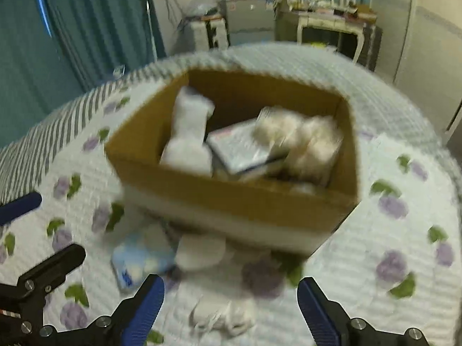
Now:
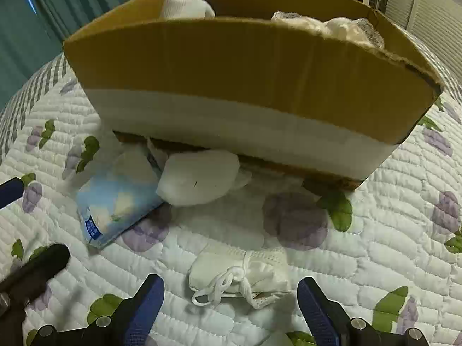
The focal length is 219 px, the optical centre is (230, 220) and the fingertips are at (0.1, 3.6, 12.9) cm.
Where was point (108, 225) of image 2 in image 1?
[139, 277]
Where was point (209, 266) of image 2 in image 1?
[205, 307]
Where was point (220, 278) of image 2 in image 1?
[212, 315]
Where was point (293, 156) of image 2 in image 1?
[261, 241]
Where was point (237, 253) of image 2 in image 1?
[223, 300]
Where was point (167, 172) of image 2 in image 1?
[180, 249]
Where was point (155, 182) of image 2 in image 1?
[172, 253]
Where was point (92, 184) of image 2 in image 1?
[125, 248]
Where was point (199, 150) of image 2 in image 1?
[201, 234]
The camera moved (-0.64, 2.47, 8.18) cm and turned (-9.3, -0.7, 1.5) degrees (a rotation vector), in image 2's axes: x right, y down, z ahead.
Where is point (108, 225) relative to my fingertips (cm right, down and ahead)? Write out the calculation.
In image 1: (139, 277)
Lens distortion: large, but it mostly cancels out here
Without the rotation = (139, 277) rotated by (9.3, 0.7, -1.5) degrees = (146, 242)
Shift in x = 146 - 108 = 38 px
Pixels from centre = 146 - 230 = -84 px
Depth = (focal length × move right - pixels from centre × move ahead) / shift = (219 × (-0.64) - (-84) × 8.18) / 38 = (-140.16 - (-687.12)) / 38 = 546.96 / 38 = 14.4 cm
Right of the camera ≈ -9.0 cm
Down from the camera ≈ 0.4 cm
Offset = (right, down, depth) - fingertips = (-9.0, 0.4, 14.4) - (0.1, 3.6, 12.9) = (-9.1, -3.2, 1.5) cm
Would the fingertips close on that exact spot? no
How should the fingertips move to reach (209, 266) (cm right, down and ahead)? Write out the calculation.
In image 1: (205, 307)
Lens distortion: small
Without the rotation = (205, 307) rotated by (9.3, 0.7, -1.5) degrees = (211, 268)
Shift in x = 211 - 209 = 2 px, too small to triangulate
Estimated depth ≈ 12.3 cm
Right of the camera = (x - centre x) × depth / focal length = (209 - 230) × 12.3 / 219 = -1.2 cm
Down from the camera = (y - centre y) × depth / focal length = (266 - 220) × 12.3 / 219 = 2.6 cm
Offset = (right, down, depth) - fingertips = (-1.2, 2.6, 12.3) - (0.1, 3.6, 12.9) = (-1.3, -1.0, -0.6) cm
Would the fingertips close on that exact spot? maybe
